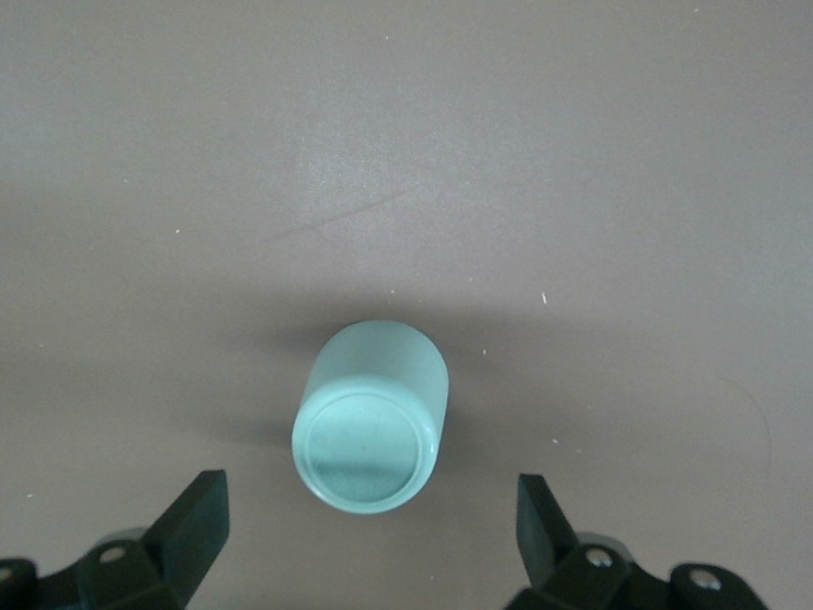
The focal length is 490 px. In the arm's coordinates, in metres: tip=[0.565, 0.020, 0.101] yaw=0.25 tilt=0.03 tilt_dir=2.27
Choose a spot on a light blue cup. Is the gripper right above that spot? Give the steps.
Light blue cup: at (369, 426)
Where the gripper would land: (381, 458)
Offset right in the picture ≈ -0.005 m
Offset up in the picture ≈ 0.013 m
Picture right, in the arm's axes = (cos(yaw), sin(yaw)) = (cos(0.25), sin(0.25)) = (0.969, 0.247)
Picture up, in the arm's axes = (-sin(yaw), cos(yaw)) = (-0.247, 0.969)
Move = offset right · picture right + offset up · picture up = -0.005 · (0.969, 0.247) + 0.013 · (-0.247, 0.969) = (-0.008, 0.011) m
New position = tip + move = (0.565, 0.020) + (-0.008, 0.011) = (0.557, 0.031) m
Distance to move = √((-0.008)² + 0.011²) = 0.014 m
Lined up (within 0.02 m)? 0.014 < 0.02, so yes
